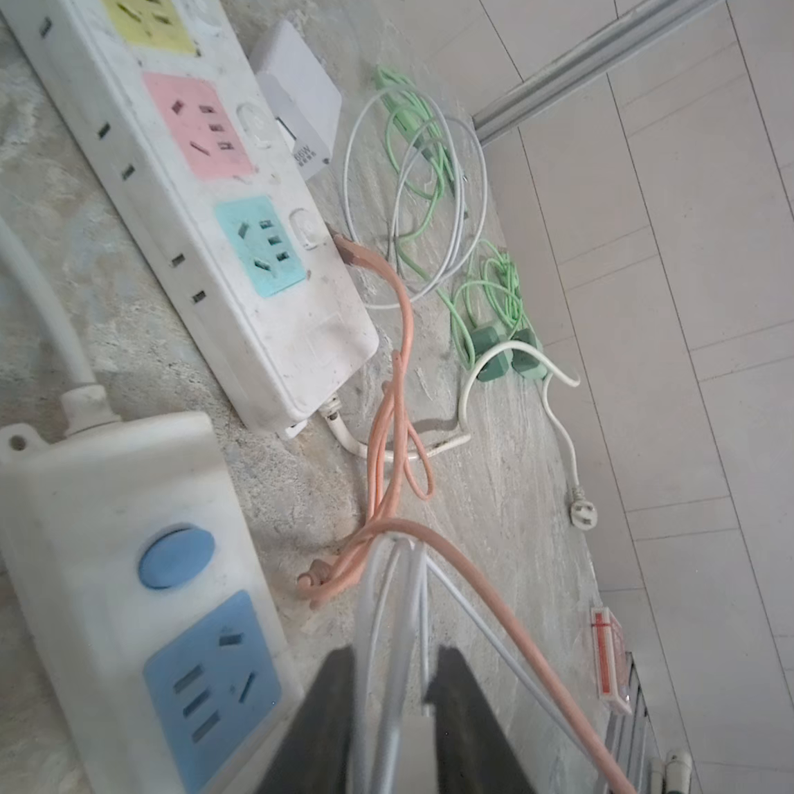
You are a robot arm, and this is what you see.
**Question:** If this image is rotated 90 degrees counterclockwise, would the white power strip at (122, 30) end up below or above the gripper?
**Answer:** below

**Question:** If an editor dragged the two together until they overlapped, respecting occlusion by depth, which of the white adapter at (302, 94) or the white power strip would stay fully visible?
**Answer:** the white power strip

**Question:** After swapping the white adapter with the white power strip, is the white power strip on the left or right side of the white adapter, as seen by the camera?
**Answer:** right

**Question:** Suppose scene points in front of the lens get negative z values. Which object's z is the minimum of the two, the white adapter or the white power strip?
**Answer:** the white adapter

